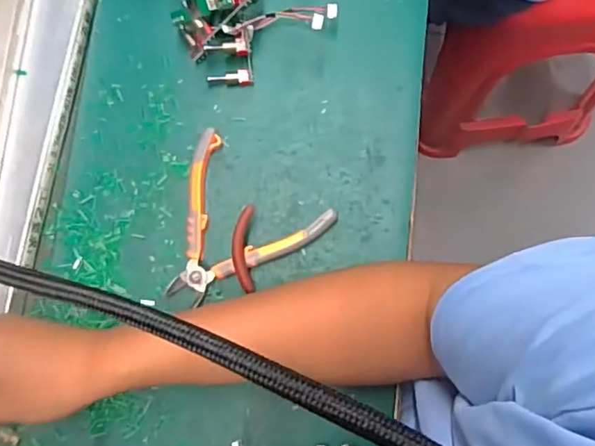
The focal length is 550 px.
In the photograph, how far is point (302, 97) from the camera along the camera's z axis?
50.4 centimetres

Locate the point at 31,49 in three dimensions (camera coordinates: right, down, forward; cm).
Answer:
(-23.5, -15.3, 49.8)

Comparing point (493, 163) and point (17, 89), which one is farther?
point (493, 163)

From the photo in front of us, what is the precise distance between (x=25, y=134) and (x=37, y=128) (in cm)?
1.2

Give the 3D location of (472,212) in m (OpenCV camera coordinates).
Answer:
(0.375, -0.023, 1.166)

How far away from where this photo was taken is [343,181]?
488 mm

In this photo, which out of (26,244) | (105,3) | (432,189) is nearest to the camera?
(26,244)

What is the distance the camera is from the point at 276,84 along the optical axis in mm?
508

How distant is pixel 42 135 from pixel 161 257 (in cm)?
15.2

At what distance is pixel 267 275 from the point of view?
478 millimetres

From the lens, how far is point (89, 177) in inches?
19.56

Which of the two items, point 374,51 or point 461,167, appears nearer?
point 374,51

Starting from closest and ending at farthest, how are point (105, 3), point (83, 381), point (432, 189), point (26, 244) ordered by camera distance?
1. point (83, 381)
2. point (26, 244)
3. point (105, 3)
4. point (432, 189)

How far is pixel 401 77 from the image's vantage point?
1.643 ft

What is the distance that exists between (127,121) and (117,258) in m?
0.122

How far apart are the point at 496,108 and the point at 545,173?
0.177 m

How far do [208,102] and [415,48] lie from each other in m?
0.197

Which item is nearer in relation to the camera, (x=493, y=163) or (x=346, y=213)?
(x=346, y=213)

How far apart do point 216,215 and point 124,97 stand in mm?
139

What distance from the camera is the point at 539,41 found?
84.8cm

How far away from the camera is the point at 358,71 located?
505 millimetres

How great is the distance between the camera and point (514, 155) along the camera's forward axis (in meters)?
1.177

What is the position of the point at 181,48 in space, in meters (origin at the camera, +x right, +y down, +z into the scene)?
(-0.106, -0.160, 0.511)
